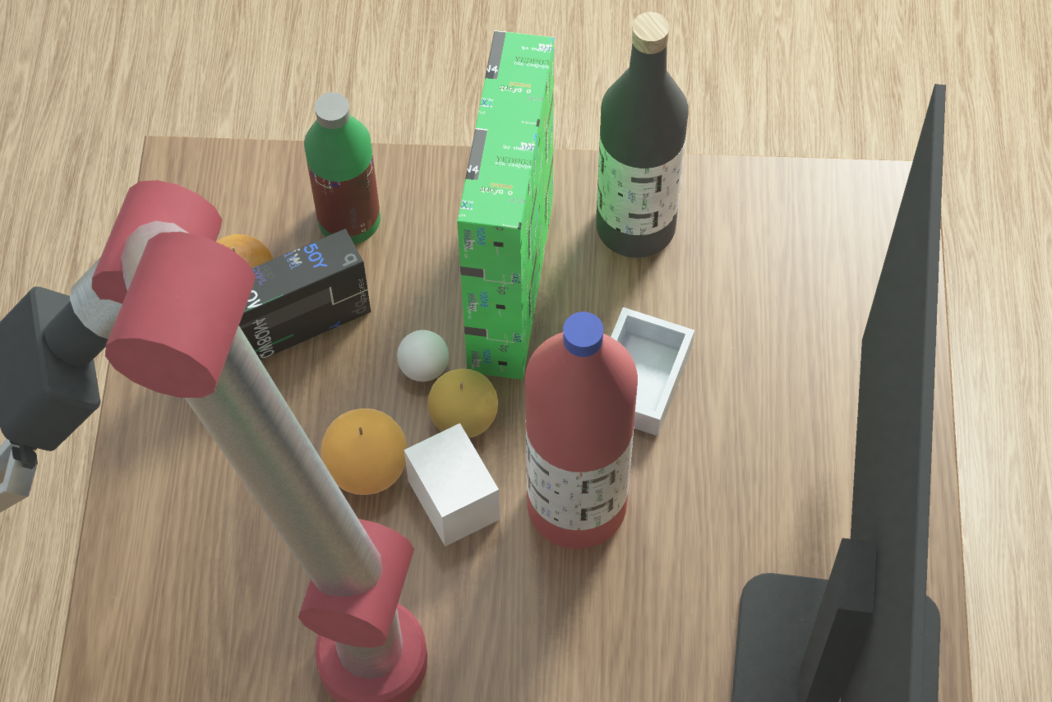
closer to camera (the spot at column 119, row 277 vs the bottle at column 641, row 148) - the spot at column 119, row 277
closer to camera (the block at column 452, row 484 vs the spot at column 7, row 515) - the block at column 452, row 484
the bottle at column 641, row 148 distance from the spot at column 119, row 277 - 0.53 m
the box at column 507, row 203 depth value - 1.64 m
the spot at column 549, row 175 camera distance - 1.86 m
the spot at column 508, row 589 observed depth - 1.75 m
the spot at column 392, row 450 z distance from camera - 1.75 m
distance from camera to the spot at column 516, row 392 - 1.85 m
